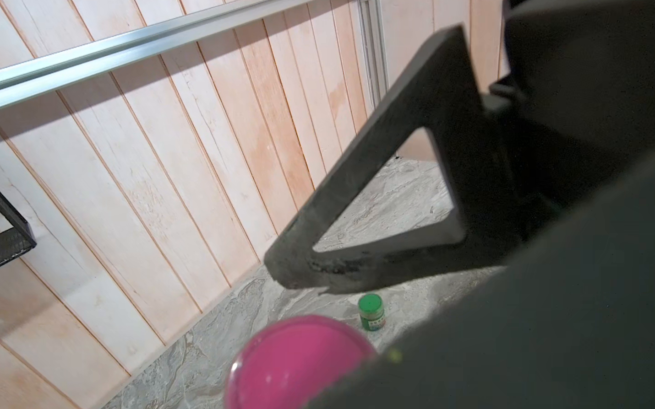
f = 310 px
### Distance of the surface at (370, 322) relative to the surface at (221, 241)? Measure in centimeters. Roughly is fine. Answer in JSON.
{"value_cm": 30}

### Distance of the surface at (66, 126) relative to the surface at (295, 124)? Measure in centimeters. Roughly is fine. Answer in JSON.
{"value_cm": 37}

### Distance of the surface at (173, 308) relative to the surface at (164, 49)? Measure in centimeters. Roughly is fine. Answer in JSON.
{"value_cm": 36}

